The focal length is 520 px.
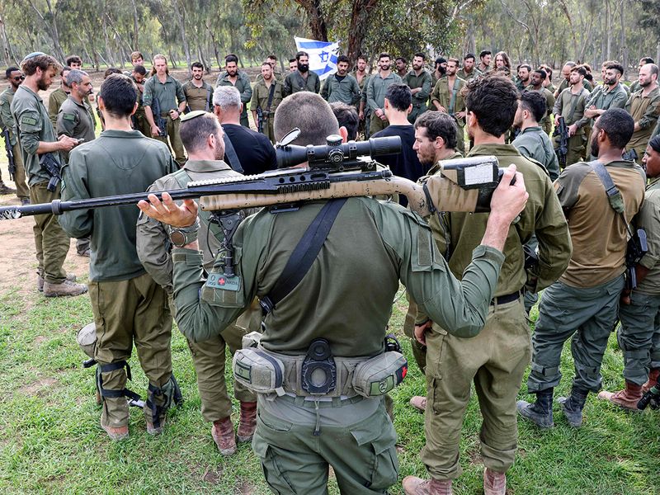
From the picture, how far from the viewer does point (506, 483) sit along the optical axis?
3.41 metres

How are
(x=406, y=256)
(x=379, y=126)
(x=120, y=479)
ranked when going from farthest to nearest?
(x=379, y=126), (x=120, y=479), (x=406, y=256)

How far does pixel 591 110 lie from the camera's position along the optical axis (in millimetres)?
9898

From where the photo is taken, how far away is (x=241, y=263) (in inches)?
78.0

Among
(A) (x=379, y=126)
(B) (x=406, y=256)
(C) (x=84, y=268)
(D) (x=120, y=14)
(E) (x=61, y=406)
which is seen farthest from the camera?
(D) (x=120, y=14)

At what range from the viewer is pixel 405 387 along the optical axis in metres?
4.41

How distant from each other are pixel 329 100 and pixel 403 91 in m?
7.33

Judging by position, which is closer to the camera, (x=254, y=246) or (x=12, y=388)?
(x=254, y=246)

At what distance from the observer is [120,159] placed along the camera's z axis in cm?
359

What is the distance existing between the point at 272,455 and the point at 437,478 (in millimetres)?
1411

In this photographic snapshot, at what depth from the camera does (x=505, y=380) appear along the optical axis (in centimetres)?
300

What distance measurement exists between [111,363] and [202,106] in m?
9.43

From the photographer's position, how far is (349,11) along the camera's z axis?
16.4m

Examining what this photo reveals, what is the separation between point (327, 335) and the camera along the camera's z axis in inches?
80.7

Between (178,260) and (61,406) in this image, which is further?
(61,406)

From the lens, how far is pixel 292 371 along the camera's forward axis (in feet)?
6.86

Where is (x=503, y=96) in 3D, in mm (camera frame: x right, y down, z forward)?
(925, -802, 2787)

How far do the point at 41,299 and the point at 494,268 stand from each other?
5.88 metres

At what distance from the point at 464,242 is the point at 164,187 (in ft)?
6.02

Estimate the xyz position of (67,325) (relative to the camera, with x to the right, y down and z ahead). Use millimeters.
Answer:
(-2790, 828, 5559)

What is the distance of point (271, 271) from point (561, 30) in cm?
6607

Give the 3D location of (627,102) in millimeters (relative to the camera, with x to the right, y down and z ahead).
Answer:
(5465, -2660, 9617)

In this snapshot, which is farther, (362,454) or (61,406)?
(61,406)
